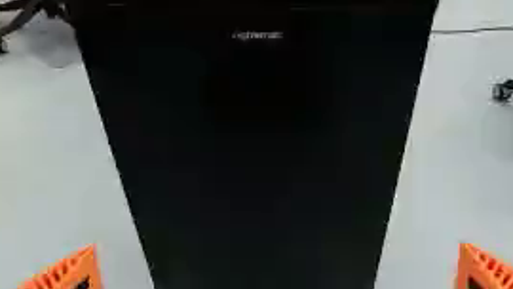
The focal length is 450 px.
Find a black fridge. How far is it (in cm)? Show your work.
Position in the image: (251, 156)
Edge pixels: (101, 118), (411, 118)
Span in pixels = 411 - 101 = 310 px
Actual span ~ 45.7 cm
Distance = focal length * actual span / span in pixels = 450 * 45.7 / 310 = 66.3 cm
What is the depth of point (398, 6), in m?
0.570
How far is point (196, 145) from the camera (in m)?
0.695
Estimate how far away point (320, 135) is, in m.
0.692
